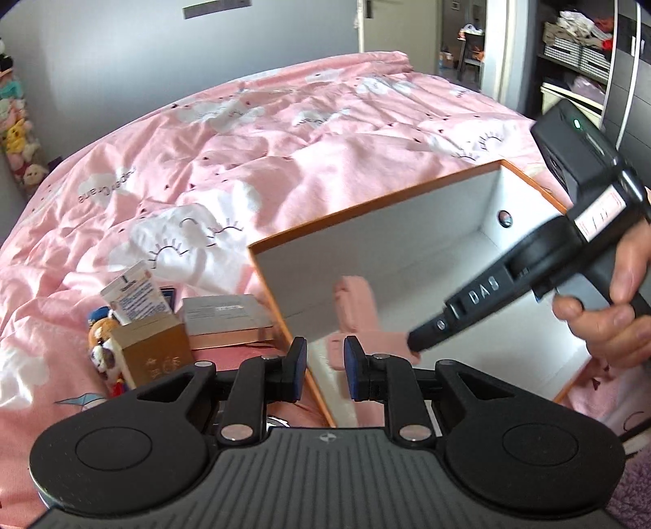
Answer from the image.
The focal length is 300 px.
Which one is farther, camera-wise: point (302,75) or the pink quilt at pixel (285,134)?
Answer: Point (302,75).
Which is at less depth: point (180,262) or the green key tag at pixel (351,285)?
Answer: Not in frame.
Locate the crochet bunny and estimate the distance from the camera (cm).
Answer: Not in the image.
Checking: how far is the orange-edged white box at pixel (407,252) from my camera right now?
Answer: Approx. 33.1 cm.
